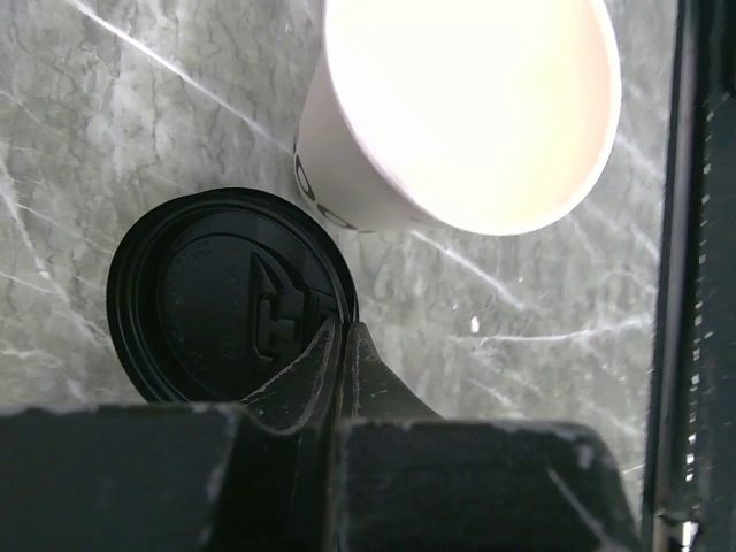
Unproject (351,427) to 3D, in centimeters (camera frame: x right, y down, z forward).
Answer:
(-0.1, 1.1, 3.4)

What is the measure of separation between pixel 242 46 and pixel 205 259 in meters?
0.101

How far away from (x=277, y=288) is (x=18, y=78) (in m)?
0.128

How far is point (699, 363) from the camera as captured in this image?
297 millimetres

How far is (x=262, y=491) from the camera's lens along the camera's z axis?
1.83 inches

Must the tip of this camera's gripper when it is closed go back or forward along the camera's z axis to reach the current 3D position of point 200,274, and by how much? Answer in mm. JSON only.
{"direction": "forward", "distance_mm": 22}

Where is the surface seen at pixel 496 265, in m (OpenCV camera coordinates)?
(0.070, -0.007, 0.243)

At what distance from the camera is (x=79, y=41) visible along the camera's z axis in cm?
17.8

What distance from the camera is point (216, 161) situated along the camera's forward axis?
19.5 centimetres

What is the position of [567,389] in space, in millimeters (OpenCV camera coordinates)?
(116, 64, 258)

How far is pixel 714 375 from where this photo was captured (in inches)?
11.83

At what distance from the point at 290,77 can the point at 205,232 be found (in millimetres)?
89

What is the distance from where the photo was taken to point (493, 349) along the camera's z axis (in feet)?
0.792

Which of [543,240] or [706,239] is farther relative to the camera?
[706,239]

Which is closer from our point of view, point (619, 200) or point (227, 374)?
point (227, 374)

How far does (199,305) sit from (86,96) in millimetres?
96

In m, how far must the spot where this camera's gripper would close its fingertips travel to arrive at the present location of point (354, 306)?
0.021

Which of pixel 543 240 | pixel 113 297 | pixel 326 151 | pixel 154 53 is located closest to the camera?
pixel 326 151

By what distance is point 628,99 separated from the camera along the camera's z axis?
0.923 ft

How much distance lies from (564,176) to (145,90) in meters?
0.167

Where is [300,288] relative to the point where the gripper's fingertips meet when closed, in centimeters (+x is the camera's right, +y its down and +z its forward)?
(-1.9, -1.4, 1.9)

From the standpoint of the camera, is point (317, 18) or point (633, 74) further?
point (633, 74)

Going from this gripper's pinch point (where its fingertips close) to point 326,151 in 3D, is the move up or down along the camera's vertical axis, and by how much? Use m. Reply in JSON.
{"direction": "up", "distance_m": 0.054}

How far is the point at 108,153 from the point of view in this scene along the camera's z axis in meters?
0.180

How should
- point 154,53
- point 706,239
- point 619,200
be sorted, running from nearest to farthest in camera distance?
point 154,53 < point 619,200 < point 706,239

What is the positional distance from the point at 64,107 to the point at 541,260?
238mm

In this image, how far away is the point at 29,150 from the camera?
0.171m
